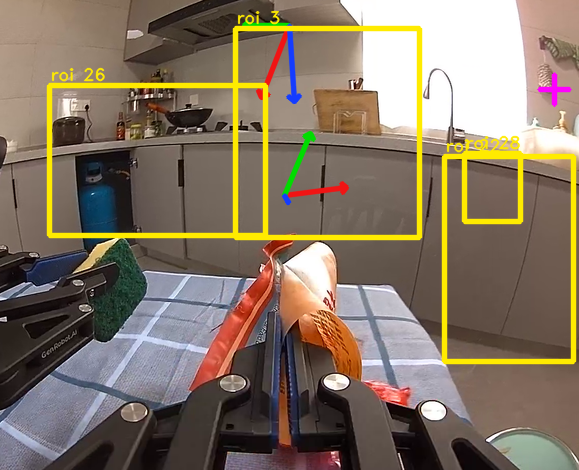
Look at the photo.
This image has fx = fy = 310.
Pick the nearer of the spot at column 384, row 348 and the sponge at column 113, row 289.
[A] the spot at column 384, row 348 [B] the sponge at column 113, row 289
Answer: [B]
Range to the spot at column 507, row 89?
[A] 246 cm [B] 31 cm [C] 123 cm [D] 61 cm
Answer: [C]
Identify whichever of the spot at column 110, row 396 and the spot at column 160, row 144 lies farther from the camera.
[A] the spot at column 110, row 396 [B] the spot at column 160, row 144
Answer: [B]
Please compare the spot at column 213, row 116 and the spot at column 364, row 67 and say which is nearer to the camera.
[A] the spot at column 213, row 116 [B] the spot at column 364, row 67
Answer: [B]
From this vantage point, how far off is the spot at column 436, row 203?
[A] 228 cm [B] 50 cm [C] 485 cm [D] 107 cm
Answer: [D]
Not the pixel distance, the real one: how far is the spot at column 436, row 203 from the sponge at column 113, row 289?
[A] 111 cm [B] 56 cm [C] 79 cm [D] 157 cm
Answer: [A]
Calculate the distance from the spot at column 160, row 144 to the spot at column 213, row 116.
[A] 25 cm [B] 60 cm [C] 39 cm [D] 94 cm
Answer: [B]
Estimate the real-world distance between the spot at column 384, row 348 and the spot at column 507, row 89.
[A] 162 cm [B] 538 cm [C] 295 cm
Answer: [A]
